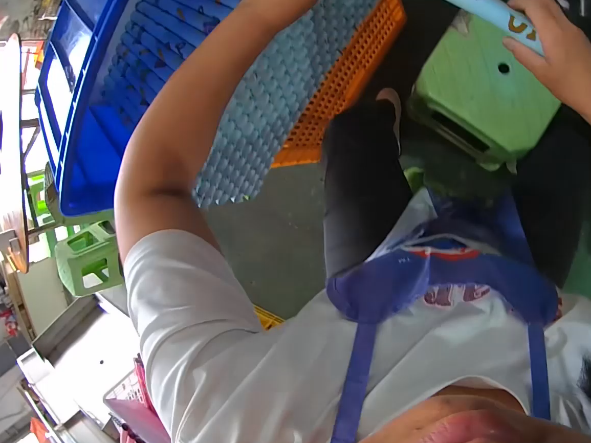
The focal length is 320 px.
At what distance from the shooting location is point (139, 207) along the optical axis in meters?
0.28

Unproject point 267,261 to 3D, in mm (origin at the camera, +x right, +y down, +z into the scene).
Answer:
(-132, 181, 1445)

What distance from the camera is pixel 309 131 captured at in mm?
929

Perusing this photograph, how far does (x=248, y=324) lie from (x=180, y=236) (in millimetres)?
93

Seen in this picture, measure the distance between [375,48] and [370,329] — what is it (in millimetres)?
968

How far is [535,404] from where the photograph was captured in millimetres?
140

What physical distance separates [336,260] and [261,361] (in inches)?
15.45

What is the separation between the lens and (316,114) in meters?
0.89

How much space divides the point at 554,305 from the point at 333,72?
0.78 m

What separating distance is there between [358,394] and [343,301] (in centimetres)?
9.7

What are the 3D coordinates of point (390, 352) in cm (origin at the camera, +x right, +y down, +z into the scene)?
(6.7, 9.9, 21.2)

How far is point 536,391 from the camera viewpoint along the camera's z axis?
0.482ft

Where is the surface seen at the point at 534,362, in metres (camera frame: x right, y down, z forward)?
(0.171, 0.110, 0.167)

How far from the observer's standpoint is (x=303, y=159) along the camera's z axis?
1.06 m

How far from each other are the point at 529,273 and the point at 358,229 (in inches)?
12.27

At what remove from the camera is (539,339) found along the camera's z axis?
181mm

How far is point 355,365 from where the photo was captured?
20.6 cm

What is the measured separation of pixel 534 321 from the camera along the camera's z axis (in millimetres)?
193
